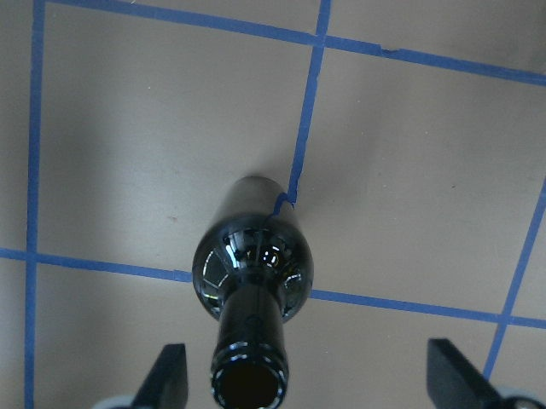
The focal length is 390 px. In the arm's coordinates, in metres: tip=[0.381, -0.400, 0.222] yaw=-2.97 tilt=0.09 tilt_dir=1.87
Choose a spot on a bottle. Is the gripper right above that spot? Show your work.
Bottle: pixel (252, 263)
Going straight down, the gripper lands at: (295, 291)
Offset right in the image ≈ -0.022 m
Offset up in the image ≈ 0.019 m
Image right, in the arm's axes = (cos(yaw), sin(yaw)) = (cos(-2.97), sin(-2.97)) = (-0.985, -0.171)
Image up, in the arm's axes = (-sin(yaw), cos(yaw)) = (0.171, -0.985)
Move = offset right × image right + offset up × image up = -0.022 × (-0.985, -0.171) + 0.019 × (0.171, -0.985) = (0.025, -0.015) m
Target = tip + move = (0.381, -0.400) + (0.025, -0.015) = (0.406, -0.415) m
Distance to move = √(0.025² + (-0.015)²) = 0.029 m
Lined up (within 0.02 m)? 0.029 ≥ 0.02, so no
